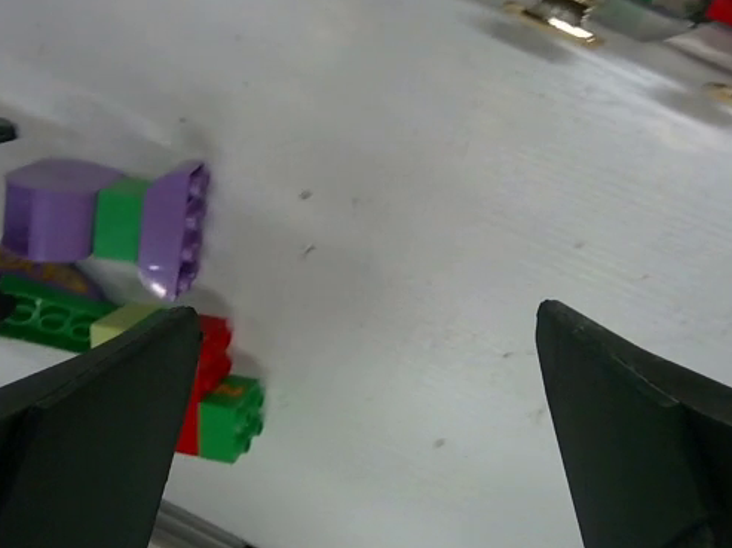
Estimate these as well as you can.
For the green brick at column 119, row 213 to be kept by the crop, which half of the frame should be trimmed off, right or left? Right
Compared with panning right, does panning the camera left carry more or less chance of the green brick at column 119, row 213 blocking the middle of the view? More
